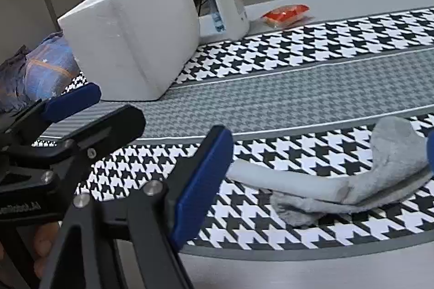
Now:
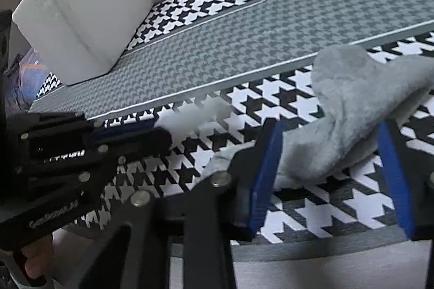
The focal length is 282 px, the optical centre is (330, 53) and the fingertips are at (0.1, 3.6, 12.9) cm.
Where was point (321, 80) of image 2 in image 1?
[377, 138]
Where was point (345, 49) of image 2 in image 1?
[398, 121]
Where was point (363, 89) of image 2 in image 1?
[403, 150]
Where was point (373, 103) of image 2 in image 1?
[407, 159]
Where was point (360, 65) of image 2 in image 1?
[406, 135]
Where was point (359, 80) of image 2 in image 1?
[402, 144]
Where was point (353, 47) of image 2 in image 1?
[401, 115]
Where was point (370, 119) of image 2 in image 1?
[402, 170]
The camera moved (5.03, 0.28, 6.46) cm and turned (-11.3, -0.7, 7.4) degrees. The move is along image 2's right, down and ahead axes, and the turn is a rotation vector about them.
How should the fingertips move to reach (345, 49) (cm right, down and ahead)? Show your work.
Same point in image 1: (398, 121)
Lens distortion: too large to triangulate
Depth: about 15.9 cm
Right of the camera = (x - centre x) * depth / focal length = (345 - 330) * 15.9 / 282 = 0.8 cm
Down from the camera = (y - centre y) * depth / focal length = (49 - 53) * 15.9 / 282 = -0.2 cm
Offset = (right, down, depth) - fingertips = (0.8, -0.2, 15.9) - (0.1, 3.6, 12.9) = (0.7, -3.8, 3.0) cm
Between the fingers? no
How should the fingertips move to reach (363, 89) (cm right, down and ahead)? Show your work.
Same point in image 1: (403, 150)
Lens distortion: too large to triangulate
Depth: about 13.7 cm
Right of the camera = (x - centre x) * depth / focal length = (363 - 330) * 13.7 / 282 = 1.6 cm
Down from the camera = (y - centre y) * depth / focal length = (89 - 53) * 13.7 / 282 = 1.7 cm
Offset = (right, down, depth) - fingertips = (1.6, 1.7, 13.7) - (0.1, 3.6, 12.9) = (1.5, -1.9, 0.8) cm
Between the fingers? maybe
